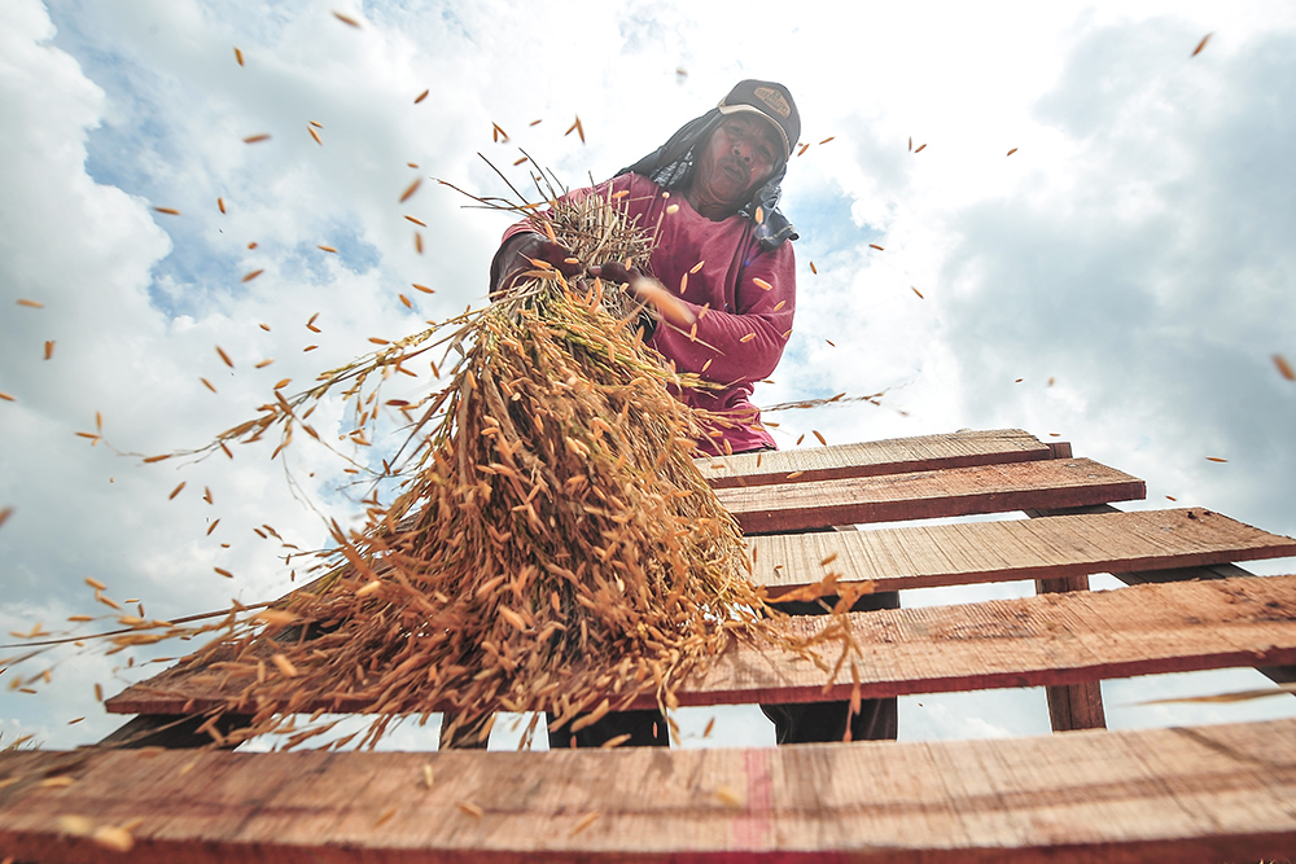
Q: Which is further off, the wooden plank located at (929, 494) or the head scarf? Answer in a sentence.
A: Ranking the wooden plank located at (929, 494) and the head scarf by depth, the farther comes out as the head scarf.
Q: How far does the camera sit from the cap located at (766, 106)? Tell me briefly.
A: The depth of the cap located at (766, 106) is 1.76 m.
Q: How far away does the shirt sleeve located at (739, 325) sit from the point where this was shot? Answer in a sentence.
A: From the viewpoint of this photo, the shirt sleeve located at (739, 325) is 1.49 m away.
